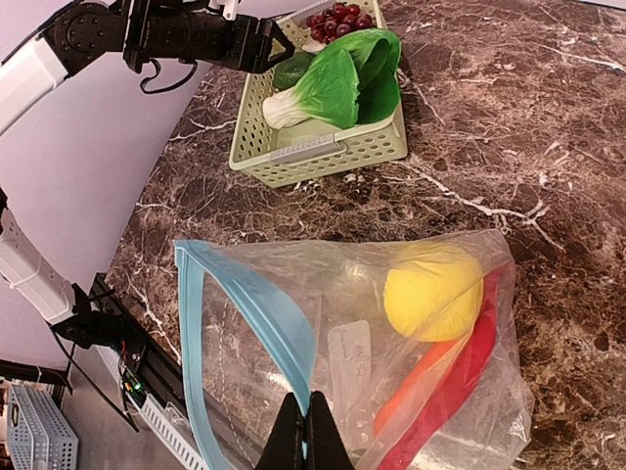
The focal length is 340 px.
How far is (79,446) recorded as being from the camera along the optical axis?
53.3 cm

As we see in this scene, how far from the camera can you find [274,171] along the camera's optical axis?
0.408 m

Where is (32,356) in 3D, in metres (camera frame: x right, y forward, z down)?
(-0.641, 0.575, 0.286)

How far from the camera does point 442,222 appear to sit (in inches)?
12.71

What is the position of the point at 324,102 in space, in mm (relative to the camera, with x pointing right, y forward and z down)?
(20, 318, -133)

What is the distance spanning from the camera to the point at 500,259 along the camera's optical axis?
0.251 metres

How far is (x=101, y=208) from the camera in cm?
65.2

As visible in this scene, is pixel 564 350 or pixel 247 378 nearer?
pixel 564 350

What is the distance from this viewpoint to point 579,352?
0.212 meters

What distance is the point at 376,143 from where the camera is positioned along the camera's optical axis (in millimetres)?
337

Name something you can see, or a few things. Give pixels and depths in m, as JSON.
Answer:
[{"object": "light blue zipper", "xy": [264, 304], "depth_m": 0.098}, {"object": "yellow lemon", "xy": [430, 291], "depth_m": 0.212}]

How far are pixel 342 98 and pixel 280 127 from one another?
18.5 cm

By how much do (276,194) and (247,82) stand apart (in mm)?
170

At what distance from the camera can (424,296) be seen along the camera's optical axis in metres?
0.213

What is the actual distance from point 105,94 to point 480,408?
81.5 centimetres

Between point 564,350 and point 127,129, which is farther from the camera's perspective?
point 127,129

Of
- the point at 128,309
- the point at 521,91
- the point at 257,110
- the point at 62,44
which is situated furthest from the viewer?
the point at 128,309

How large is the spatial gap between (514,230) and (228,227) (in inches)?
14.76
